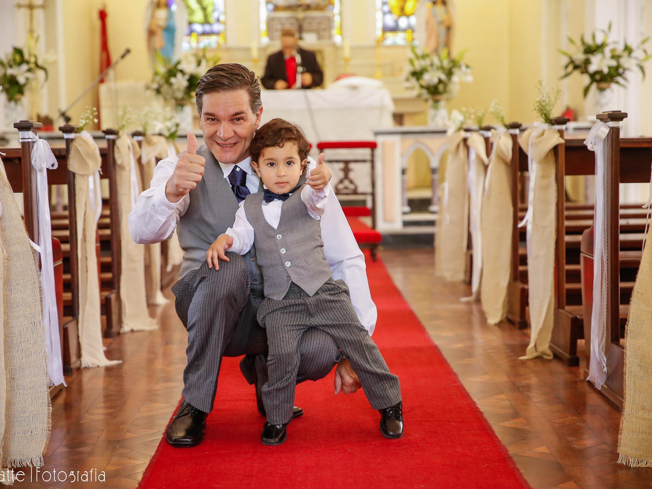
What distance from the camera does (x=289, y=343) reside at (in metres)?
2.39

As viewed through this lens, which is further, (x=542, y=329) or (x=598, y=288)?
(x=542, y=329)

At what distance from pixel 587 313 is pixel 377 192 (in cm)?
490

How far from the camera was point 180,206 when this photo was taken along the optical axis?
2520mm

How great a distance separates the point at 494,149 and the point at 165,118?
3873 millimetres

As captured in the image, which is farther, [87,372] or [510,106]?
[510,106]

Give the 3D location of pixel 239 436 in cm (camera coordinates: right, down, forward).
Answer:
(-31, 70, 260)

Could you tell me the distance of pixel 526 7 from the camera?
427 inches

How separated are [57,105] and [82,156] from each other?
23.7ft

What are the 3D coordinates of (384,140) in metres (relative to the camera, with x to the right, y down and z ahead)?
(0.67, -1.19, 8.17)

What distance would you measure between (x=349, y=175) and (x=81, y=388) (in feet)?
20.6

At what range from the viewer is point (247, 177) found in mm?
2610

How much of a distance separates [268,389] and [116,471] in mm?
553

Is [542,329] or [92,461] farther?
[542,329]

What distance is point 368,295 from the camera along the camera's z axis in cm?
258

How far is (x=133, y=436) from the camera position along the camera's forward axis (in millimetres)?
2660

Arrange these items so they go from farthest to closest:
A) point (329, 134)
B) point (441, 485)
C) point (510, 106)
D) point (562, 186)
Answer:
1. point (510, 106)
2. point (329, 134)
3. point (562, 186)
4. point (441, 485)

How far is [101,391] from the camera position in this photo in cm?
324

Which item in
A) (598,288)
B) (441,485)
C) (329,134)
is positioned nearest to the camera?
(441,485)

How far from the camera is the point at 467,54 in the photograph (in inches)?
483

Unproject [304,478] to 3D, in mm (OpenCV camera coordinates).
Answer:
(-66, 728, 2215)

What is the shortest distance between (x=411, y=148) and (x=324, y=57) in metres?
4.35

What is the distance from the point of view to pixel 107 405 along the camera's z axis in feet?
9.97
